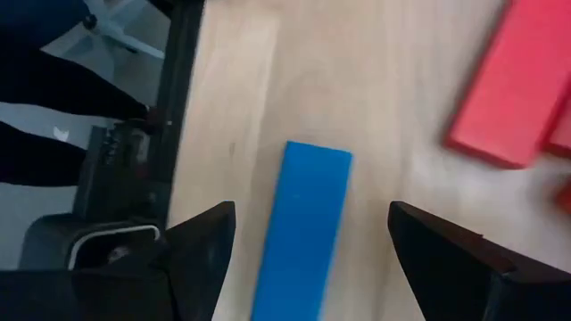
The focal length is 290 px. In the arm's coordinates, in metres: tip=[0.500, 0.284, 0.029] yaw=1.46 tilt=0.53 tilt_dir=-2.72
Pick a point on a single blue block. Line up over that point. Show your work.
Single blue block: pixel (303, 227)
Spot straight below the gripper: (318, 210)
Gap right in the image ≈ -0.006 m
Gap up in the image ≈ -0.007 m
Image right, in the arm's axes = (cos(yaw), sin(yaw)) = (cos(1.46), sin(1.46)) = (0.111, 0.994)
Image up, in the arm's axes = (-sin(yaw), cos(yaw)) = (-0.994, 0.111)
Move = gap right · image right + gap up · image up = -0.006 · (0.111, 0.994) + (-0.007) · (-0.994, 0.111) = (0.006, -0.007) m
Target = tip + move = (0.500, 0.284) + (0.006, -0.007) = (0.506, 0.277) m
Distance to move = √(0.006² + (-0.007)²) = 0.009 m
Lined up already (within 0.02 m)? 0.009 < 0.02, so yes
